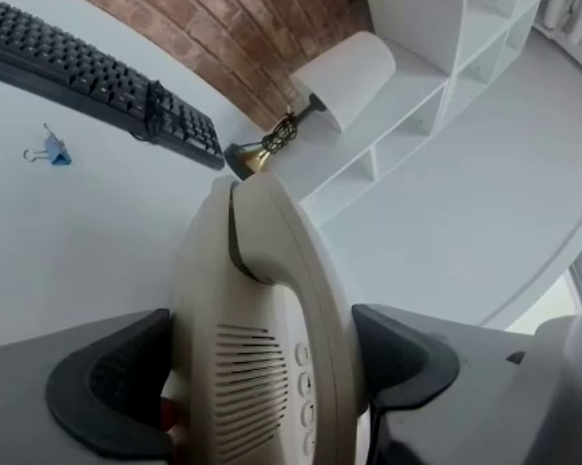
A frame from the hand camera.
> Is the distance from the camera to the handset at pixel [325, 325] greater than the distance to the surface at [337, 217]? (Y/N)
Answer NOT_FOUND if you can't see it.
N
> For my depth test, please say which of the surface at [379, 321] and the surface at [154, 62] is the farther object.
surface at [154, 62]
